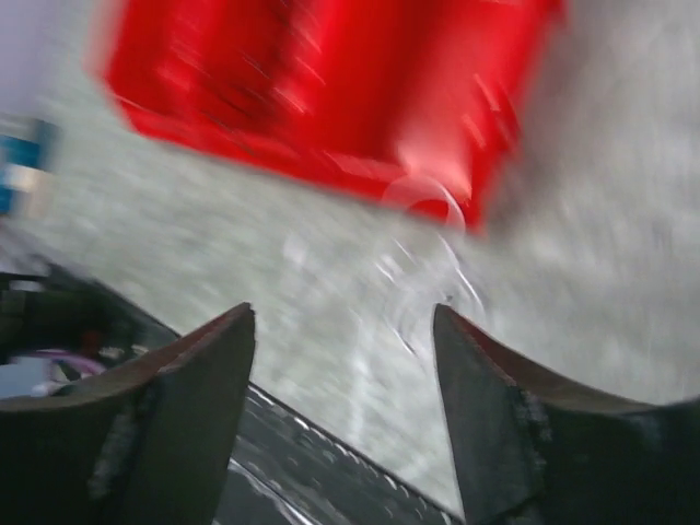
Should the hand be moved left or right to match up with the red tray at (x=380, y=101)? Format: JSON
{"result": "right"}

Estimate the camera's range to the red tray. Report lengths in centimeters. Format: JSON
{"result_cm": 31.6}

